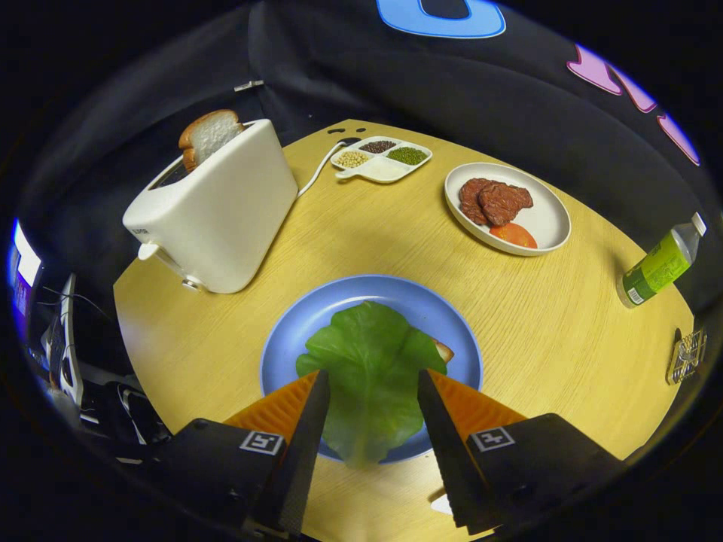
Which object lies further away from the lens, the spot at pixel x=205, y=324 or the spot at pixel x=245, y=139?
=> spot at pixel x=205, y=324
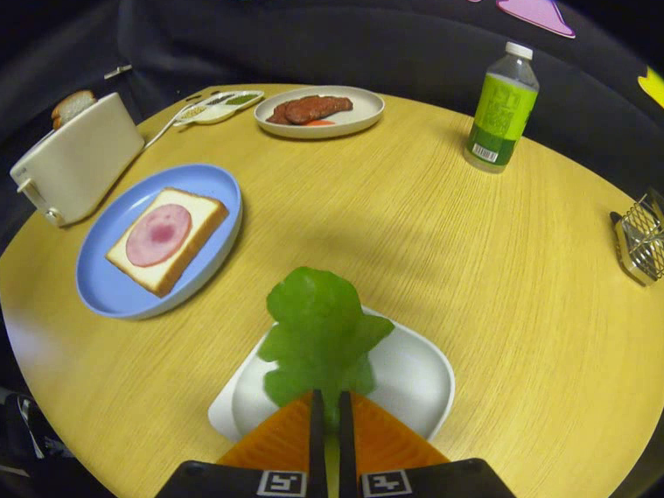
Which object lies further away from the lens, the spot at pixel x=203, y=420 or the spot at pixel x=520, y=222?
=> spot at pixel x=520, y=222
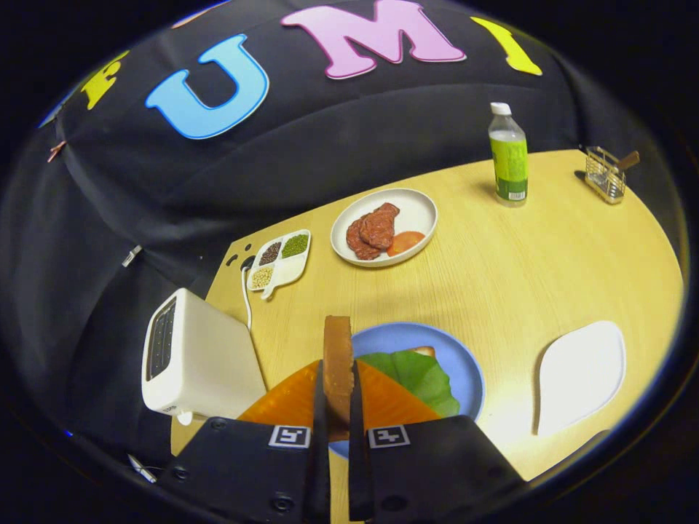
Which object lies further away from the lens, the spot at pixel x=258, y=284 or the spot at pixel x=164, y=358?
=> spot at pixel x=258, y=284
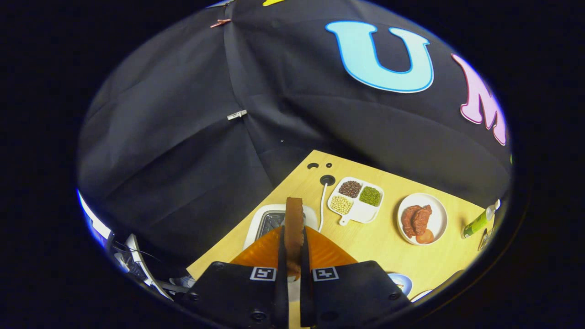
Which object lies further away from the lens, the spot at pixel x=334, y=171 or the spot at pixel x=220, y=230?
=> spot at pixel x=220, y=230
